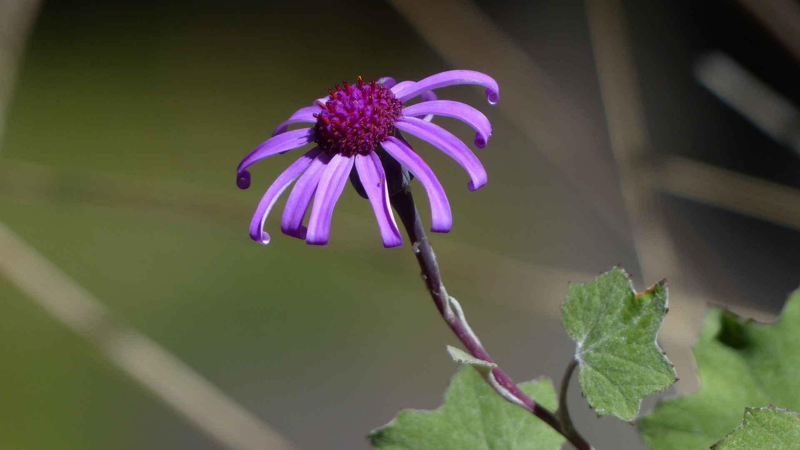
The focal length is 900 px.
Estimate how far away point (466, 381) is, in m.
0.123
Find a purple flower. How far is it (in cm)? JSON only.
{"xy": [361, 145], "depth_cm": 11.0}
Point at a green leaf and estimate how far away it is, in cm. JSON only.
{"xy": [618, 341], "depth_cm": 10.3}
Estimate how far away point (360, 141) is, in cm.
11.0
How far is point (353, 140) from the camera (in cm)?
11.0
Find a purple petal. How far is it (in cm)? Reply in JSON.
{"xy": [450, 81], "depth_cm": 10.9}
